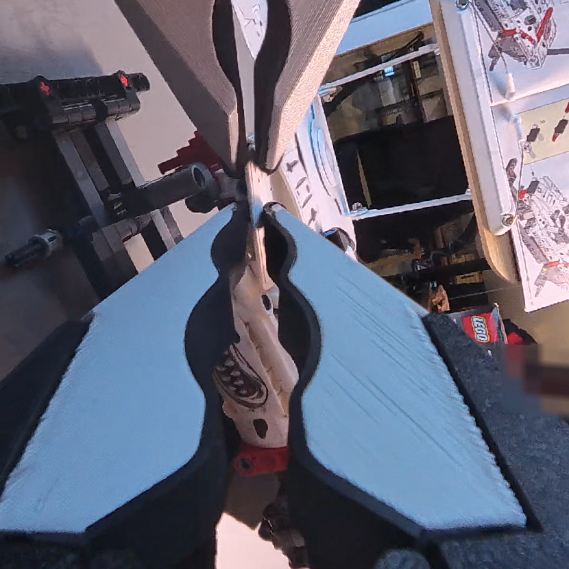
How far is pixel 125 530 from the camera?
6.4cm

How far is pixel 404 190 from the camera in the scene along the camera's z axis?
2.479 meters

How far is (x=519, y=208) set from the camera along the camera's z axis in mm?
516

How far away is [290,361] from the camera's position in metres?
0.155

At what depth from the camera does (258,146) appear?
0.141 metres
